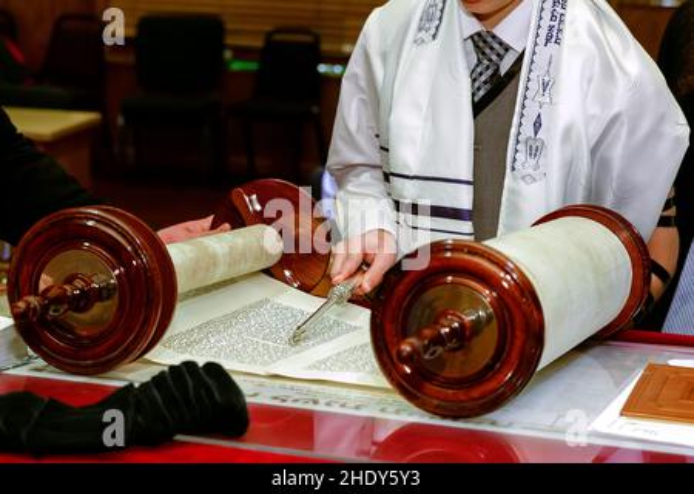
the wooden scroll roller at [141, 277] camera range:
294 centimetres.
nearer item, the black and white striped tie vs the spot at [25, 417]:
The spot at [25, 417].
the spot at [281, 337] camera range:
321 centimetres.
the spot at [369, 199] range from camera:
366 centimetres.
